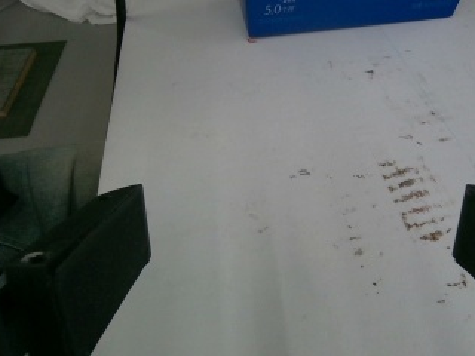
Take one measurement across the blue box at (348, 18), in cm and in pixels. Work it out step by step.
Physical size ≈ 22.2 cm
Edge pixels: (245, 18), (434, 18)
Size in the image = 434 − 245 = 189 px
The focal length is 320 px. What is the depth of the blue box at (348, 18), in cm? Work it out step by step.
Depth = focal length × physical size ÷ size in the image = 320 × 22.2 ÷ 189 = 37.6 cm
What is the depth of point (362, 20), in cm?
36.6
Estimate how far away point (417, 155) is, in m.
0.266
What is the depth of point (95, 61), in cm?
140.0
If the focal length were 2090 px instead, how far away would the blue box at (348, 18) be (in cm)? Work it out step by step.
Depth = focal length × physical size ÷ size in the image = 2090 × 22.2 ÷ 189 = 245.5 cm
